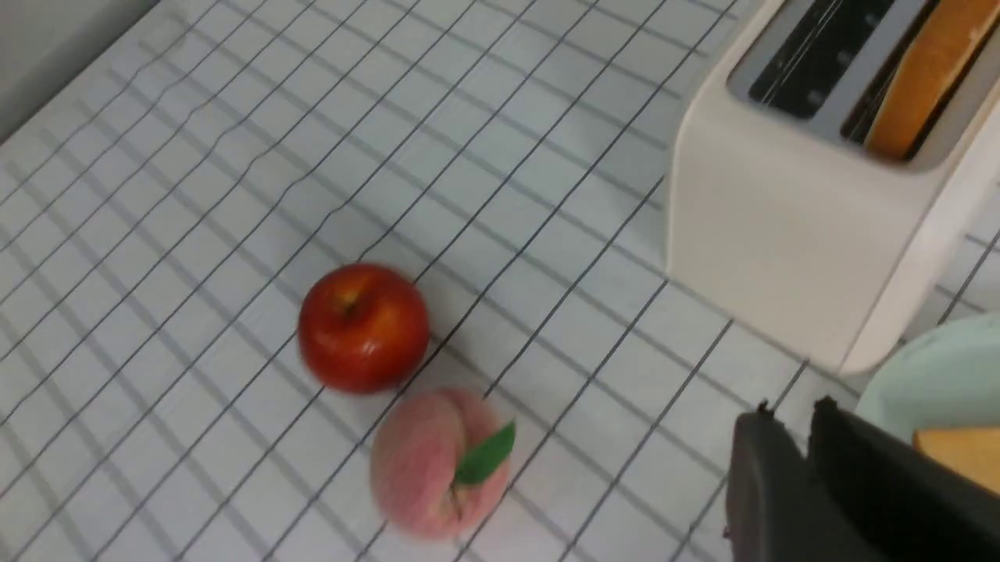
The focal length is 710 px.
What is the position of the red apple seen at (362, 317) in meters, measured from the camera along the axes x right, y down, z forward?
[-0.093, 0.014, 0.432]

Please state where the pink peach is relative to the camera as three numbers (x, y, z) in meters, using axes x right, y down, z forward.
[-0.040, 0.071, 0.392]

